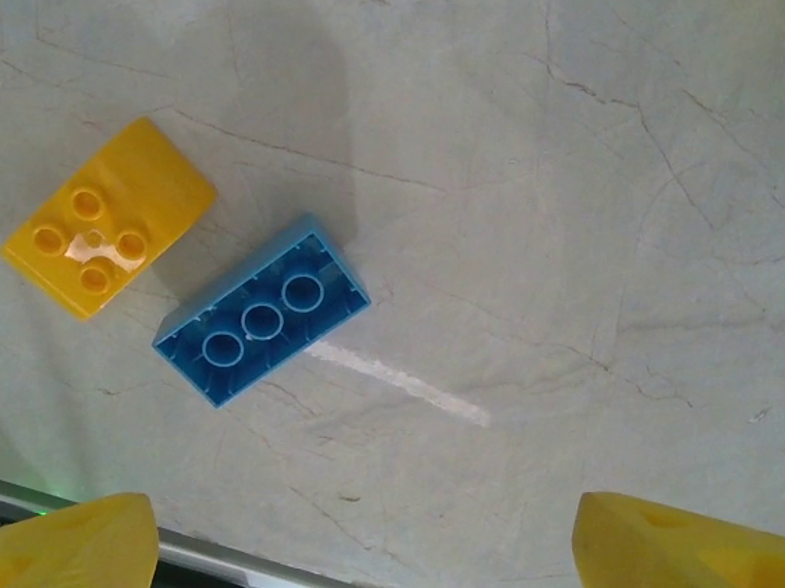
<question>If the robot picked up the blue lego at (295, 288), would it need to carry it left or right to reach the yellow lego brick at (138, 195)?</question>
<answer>Left</answer>
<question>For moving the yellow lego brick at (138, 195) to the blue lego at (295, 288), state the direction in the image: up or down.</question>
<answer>Down</answer>
